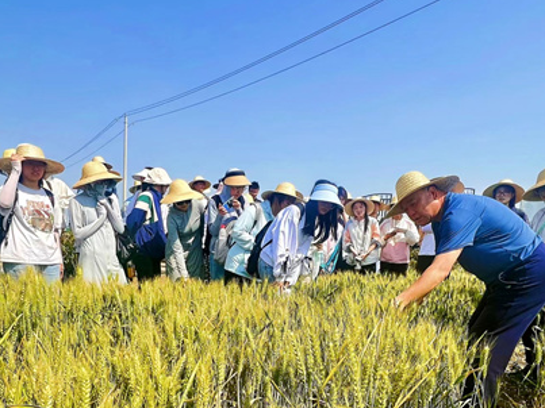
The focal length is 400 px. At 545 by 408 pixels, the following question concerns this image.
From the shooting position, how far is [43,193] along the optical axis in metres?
3.87

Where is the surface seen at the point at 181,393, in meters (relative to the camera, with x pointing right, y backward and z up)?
(-0.31, -1.32, -0.64)

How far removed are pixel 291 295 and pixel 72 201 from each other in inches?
112

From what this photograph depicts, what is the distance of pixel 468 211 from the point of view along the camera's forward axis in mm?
2602

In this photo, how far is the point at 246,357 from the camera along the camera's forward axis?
1560 mm

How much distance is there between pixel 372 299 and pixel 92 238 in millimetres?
3199

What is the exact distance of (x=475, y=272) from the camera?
9.51 ft

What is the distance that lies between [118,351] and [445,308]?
9.22ft

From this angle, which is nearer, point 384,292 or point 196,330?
point 196,330

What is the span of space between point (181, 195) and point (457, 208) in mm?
3736

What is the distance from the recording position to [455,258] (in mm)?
2418

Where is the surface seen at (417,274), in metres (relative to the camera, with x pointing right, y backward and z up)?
(1.81, -5.27, -0.91)

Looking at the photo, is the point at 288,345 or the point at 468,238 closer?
the point at 288,345

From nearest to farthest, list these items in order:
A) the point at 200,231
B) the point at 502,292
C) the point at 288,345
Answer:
1. the point at 288,345
2. the point at 502,292
3. the point at 200,231

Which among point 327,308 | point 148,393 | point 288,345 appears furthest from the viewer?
point 327,308

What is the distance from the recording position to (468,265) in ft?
9.46

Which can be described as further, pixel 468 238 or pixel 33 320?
pixel 468 238

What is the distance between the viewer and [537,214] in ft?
14.5

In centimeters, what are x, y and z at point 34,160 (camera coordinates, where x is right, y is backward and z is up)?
(-233, -378, 43)

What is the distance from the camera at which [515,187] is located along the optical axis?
5.81 m

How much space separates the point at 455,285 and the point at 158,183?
4.13 meters

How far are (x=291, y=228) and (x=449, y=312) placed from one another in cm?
152

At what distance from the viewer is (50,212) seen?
385 centimetres
